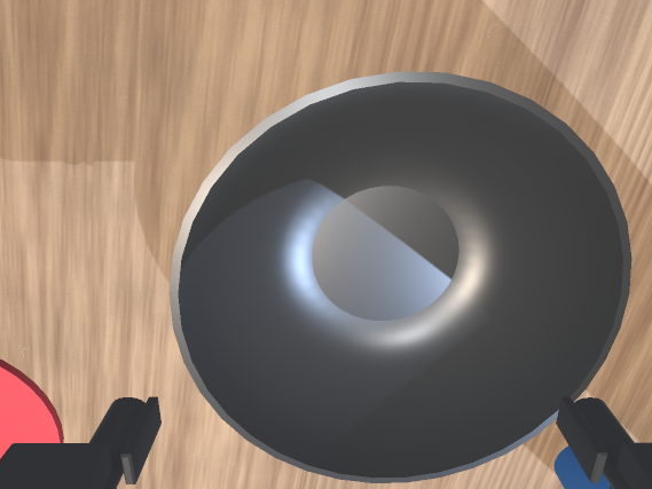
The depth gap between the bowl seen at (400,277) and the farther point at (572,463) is 0.04 m.
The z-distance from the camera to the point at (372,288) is 0.23 m.
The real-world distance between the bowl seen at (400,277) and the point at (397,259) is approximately 0.01 m.
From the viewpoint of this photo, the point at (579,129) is 0.20 m away.
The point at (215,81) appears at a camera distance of 0.20 m.
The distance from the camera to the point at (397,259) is 0.22 m.
